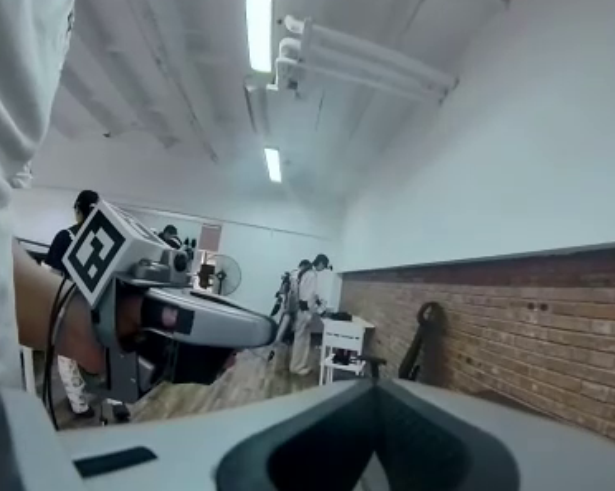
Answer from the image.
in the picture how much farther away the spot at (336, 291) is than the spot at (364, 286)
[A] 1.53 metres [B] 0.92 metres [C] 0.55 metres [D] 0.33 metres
[A] 1.53 metres
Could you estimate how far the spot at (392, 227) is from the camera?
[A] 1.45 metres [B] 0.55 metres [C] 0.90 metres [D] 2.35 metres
[D] 2.35 metres
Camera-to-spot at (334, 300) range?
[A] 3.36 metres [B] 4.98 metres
[B] 4.98 metres
